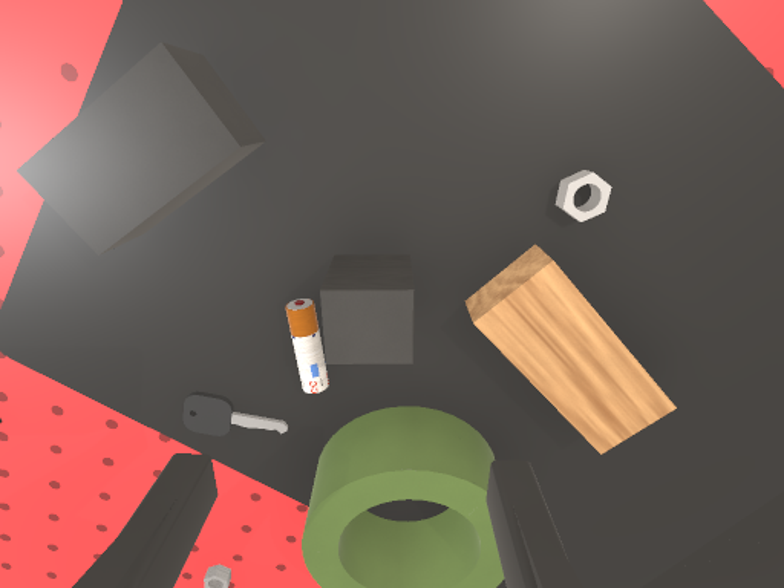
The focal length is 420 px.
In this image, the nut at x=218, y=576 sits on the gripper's left.
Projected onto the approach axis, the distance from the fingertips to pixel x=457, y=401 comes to 0.120 m.
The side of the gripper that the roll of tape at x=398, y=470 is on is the right.
